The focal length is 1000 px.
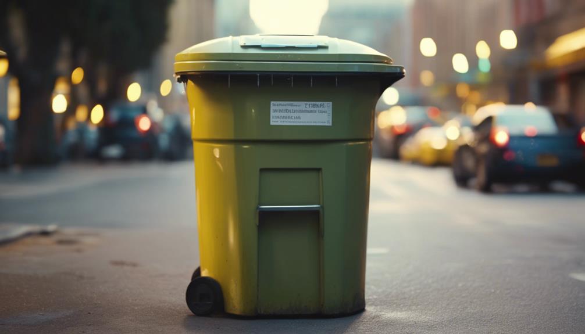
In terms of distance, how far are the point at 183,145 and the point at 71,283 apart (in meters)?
24.0

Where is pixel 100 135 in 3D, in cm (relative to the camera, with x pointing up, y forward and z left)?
(88, 2781, 535)

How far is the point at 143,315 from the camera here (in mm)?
5664

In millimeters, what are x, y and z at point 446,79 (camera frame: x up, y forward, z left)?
(5760, 65812, -10156)

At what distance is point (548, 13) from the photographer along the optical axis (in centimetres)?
3903

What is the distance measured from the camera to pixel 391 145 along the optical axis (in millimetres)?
31734

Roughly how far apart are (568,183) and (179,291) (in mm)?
12309

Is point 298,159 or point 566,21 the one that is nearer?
point 298,159

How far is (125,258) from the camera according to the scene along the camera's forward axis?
822cm

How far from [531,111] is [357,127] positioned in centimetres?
1165

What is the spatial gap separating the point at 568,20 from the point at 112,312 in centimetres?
3269

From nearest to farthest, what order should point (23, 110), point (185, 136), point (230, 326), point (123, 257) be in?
point (230, 326)
point (123, 257)
point (23, 110)
point (185, 136)

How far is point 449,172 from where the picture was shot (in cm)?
2344

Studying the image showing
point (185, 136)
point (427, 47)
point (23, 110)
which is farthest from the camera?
point (427, 47)

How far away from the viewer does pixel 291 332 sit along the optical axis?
16.9 feet

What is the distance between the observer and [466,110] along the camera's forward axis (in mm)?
60000

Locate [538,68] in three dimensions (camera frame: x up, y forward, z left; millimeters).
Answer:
(3861, 39156, -9675)

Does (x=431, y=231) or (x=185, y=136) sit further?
(x=185, y=136)

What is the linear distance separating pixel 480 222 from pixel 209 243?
20.7 ft

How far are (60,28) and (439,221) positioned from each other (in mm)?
15551

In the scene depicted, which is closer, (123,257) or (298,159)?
(298,159)

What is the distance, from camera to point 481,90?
55375 mm

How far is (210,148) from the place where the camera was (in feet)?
18.0
